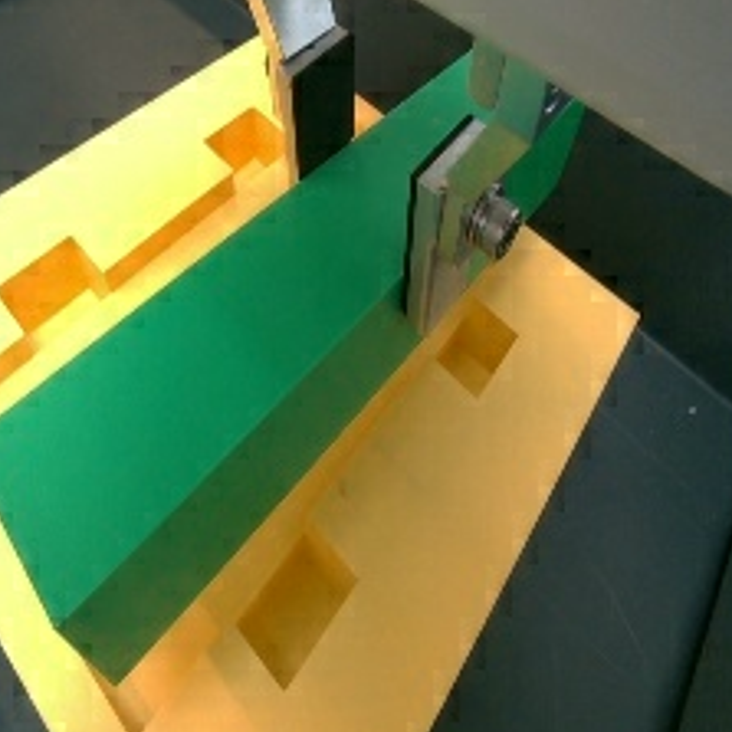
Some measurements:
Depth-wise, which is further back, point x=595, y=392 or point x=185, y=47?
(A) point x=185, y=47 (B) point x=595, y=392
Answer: A
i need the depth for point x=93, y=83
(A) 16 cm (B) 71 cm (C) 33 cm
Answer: C
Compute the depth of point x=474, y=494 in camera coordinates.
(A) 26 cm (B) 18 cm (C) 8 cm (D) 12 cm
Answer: B
